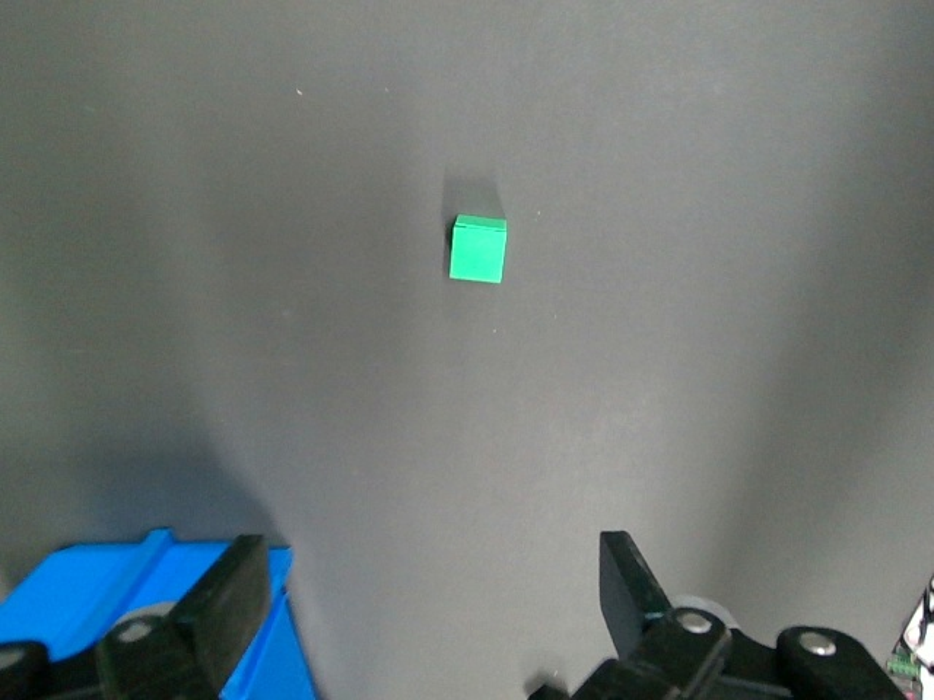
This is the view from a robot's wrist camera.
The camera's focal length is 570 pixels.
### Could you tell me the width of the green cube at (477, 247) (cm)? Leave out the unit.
3.4

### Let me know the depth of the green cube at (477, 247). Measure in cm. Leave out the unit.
38.2

